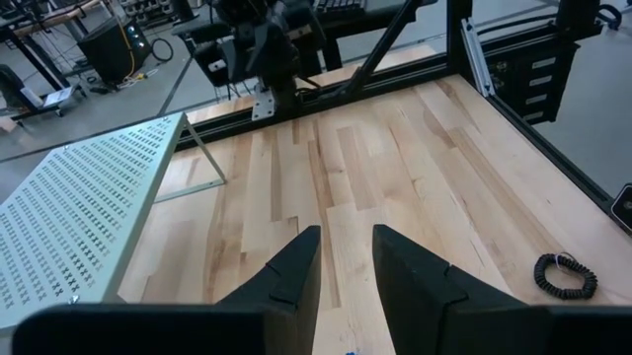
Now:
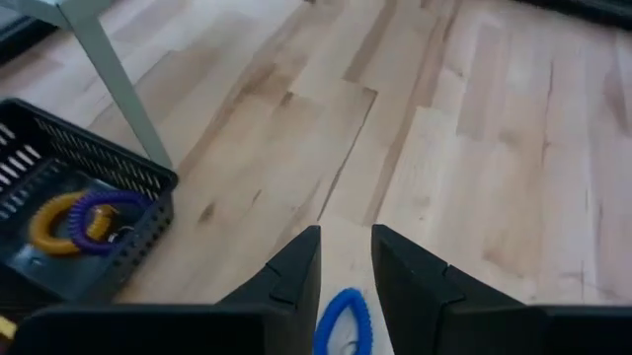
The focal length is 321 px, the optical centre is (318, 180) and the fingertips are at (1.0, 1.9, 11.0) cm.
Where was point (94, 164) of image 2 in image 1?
out of view
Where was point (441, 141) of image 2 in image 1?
[351, 221]
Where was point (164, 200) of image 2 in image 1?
out of view
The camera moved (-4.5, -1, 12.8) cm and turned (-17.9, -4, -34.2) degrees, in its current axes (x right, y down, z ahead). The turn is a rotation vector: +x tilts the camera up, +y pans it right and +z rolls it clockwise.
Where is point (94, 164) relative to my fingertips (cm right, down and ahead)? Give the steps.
In image 1: out of view, so can't triangulate
Depth by eye ≈ 24.7 cm
Right of the camera ≈ -17.5 cm
Down from the camera ≈ -1.3 cm
Offset = (right, down, depth) - fingertips = (-17.5, -1.3, 24.7) - (1.0, 1.9, 11.0) = (-18.5, -3.2, 13.7) cm
Between the fingers? no
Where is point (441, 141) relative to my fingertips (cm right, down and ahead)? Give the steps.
In image 1: (351, 221)
Lens distortion: small
With the camera's turn undone = (351, 221) rotated by (17.9, 4, 34.2) degrees = (373, 144)
Parallax in x = 373 - 441 = -68 px
Pixels from centre = 373 - 318 = 55 px
Depth = (focal length · move right - pixels from centre · move ahead) / parallax = (321 · (-4.5) - 55 · 12.8) / (-68) = (-1444.5 - 704) / (-68) = -2148.5 / (-68) = 31.6 cm
Right of the camera = (x - centre x) · depth / focal length = (441 - 318) · 31.6 / 321 = 12.1 cm
Down from the camera = (y - centre y) · depth / focal length = (141 - 180) · 31.6 / 321 = -3.8 cm
Offset = (right, down, depth) - fingertips = (12.1, -3.8, 31.6) - (1.0, 1.9, 11.0) = (11.1, -5.7, 20.6) cm
Between the fingers? no
